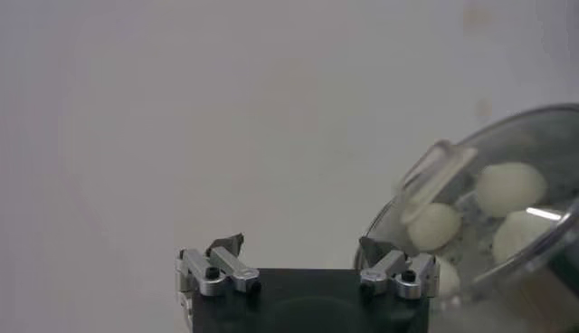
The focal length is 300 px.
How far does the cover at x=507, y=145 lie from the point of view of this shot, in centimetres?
Approximately 39.8 centimetres.
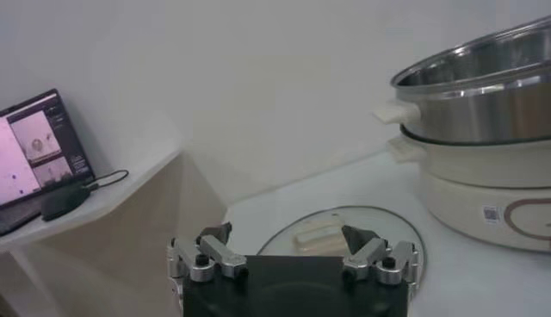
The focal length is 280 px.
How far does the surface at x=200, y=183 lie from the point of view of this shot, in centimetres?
Approximately 81.0 centimetres.
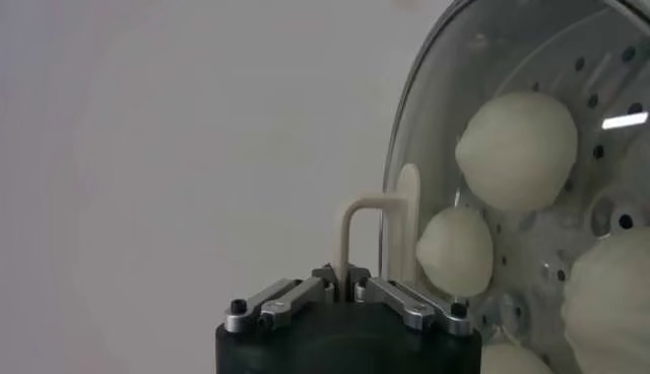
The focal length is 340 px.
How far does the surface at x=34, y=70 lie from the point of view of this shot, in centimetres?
Approximately 46.2 centimetres.
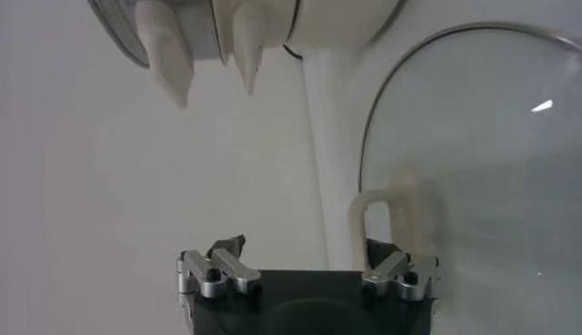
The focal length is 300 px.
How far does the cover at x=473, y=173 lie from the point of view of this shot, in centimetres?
Approximately 18.0 centimetres.
